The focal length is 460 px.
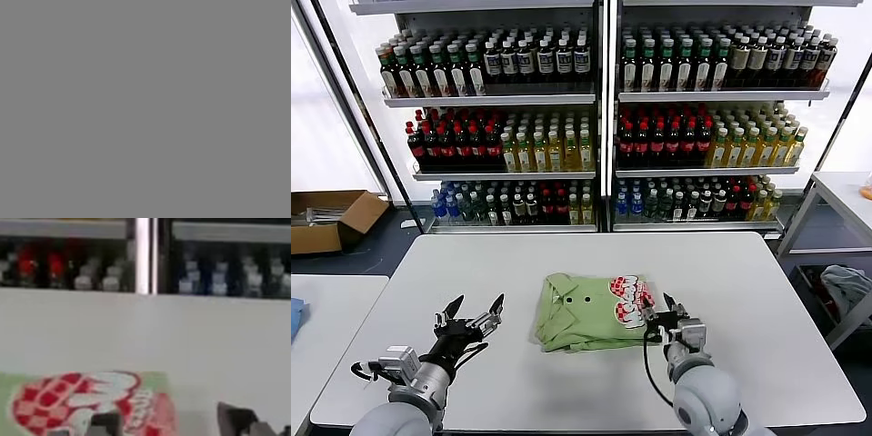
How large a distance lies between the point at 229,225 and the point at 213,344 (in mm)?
617

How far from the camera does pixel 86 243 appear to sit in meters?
1.275

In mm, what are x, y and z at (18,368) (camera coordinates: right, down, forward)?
(-113, 38, 414)

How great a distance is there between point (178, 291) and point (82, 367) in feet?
2.400

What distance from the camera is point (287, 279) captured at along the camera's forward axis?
106.3cm

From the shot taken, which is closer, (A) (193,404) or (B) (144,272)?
(A) (193,404)

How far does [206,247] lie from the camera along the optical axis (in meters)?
1.278

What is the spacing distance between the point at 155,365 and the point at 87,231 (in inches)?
26.86

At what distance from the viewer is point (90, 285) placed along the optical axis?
1122mm

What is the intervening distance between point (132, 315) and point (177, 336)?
0.207 ft

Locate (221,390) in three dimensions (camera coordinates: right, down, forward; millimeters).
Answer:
(64, 54, 384)

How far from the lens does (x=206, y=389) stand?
15.20 inches

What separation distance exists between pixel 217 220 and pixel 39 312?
0.628m

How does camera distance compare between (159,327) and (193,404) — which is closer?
(193,404)

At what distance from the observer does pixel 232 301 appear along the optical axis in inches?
20.69

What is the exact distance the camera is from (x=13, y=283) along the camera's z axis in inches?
46.07

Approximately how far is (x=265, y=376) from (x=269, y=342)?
5.6 centimetres

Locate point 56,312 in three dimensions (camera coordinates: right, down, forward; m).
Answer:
(-0.098, -0.016, 0.506)

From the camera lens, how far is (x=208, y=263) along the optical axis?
4.086ft

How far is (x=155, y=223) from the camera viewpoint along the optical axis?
0.916 metres

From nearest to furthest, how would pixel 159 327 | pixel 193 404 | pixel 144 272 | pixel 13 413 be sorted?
pixel 13 413 < pixel 193 404 < pixel 159 327 < pixel 144 272

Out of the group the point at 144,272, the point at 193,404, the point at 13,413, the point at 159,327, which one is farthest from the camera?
the point at 144,272

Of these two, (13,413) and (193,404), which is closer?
(13,413)
